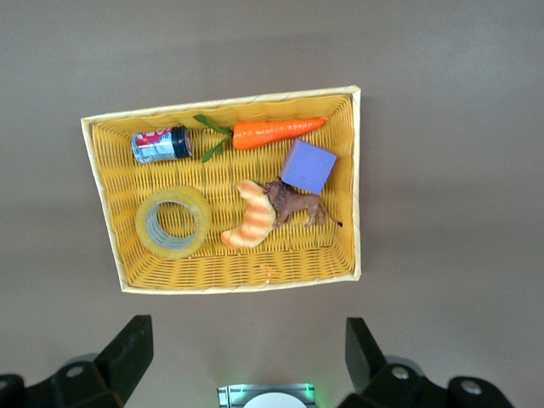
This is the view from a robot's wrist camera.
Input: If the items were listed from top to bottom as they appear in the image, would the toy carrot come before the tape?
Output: yes
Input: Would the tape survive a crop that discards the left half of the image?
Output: no
